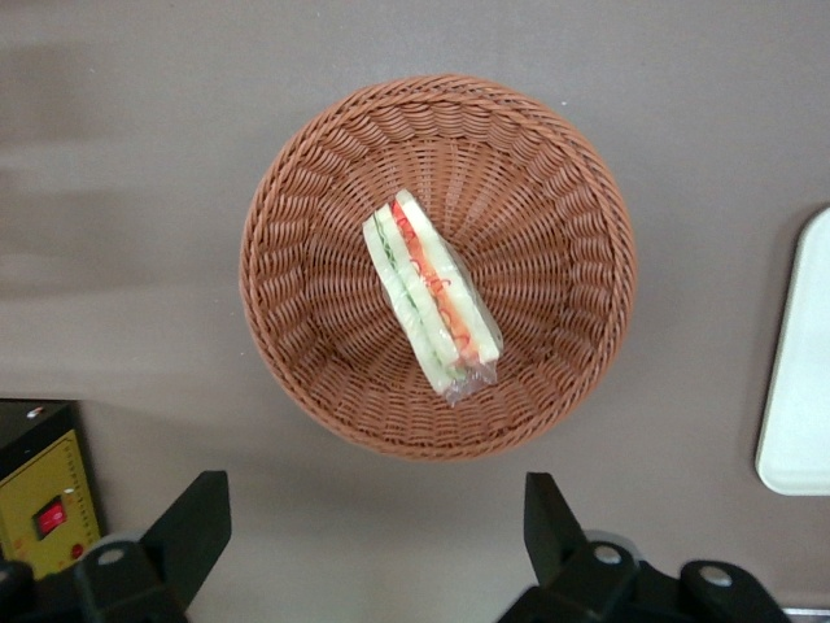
With col = int(2 * x / width), which index would the red switch get, column 1 or column 0? -> column 0
Reading the objects left to right like words in a sentence, does the sandwich come before or after the red switch? -> after
If each object's y is its pixel distance from the top edge of the image, which is nearer zero, the sandwich or the red switch? -> the sandwich
If the image were displayed upside down on a monitor, which of the red switch or the sandwich would a viewer see further down the screen? -> the sandwich
